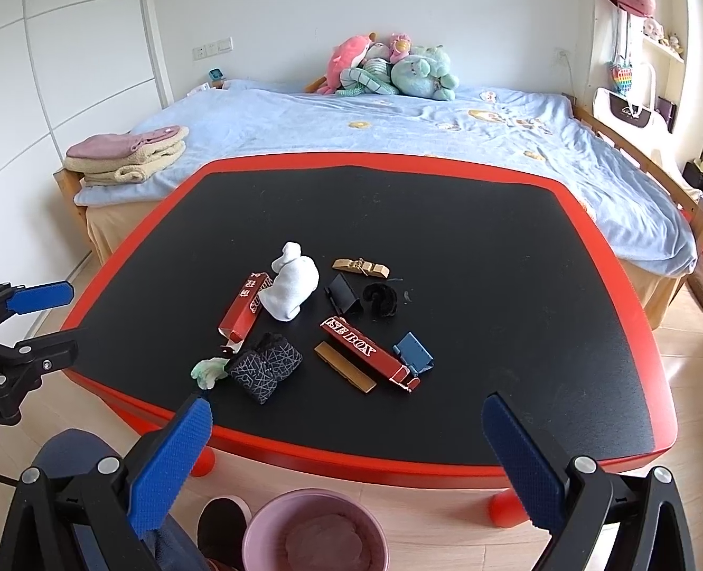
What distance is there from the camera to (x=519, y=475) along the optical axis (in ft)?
0.24

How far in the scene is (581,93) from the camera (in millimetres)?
1094

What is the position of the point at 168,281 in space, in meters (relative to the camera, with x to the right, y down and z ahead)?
(-0.220, -0.008, 0.348)

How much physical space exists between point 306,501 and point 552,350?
41.3 cm

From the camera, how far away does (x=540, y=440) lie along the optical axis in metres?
0.07

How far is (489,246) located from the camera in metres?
0.36

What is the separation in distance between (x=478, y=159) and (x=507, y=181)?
255 mm

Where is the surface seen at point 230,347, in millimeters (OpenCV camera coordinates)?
(-107, 54, 270)

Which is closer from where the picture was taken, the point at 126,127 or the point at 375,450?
the point at 375,450

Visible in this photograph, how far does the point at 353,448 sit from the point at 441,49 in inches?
62.44

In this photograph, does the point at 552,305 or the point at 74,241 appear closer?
the point at 552,305

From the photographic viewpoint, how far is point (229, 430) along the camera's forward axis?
0.720ft

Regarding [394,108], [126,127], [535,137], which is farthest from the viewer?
[126,127]

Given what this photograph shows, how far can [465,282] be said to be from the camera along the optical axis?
0.32 m

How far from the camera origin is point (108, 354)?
0.27 meters

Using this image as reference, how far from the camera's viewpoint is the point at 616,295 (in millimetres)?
297

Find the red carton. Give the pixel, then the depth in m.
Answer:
(371, 354), 0.249 m

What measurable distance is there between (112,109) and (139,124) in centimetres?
65.3
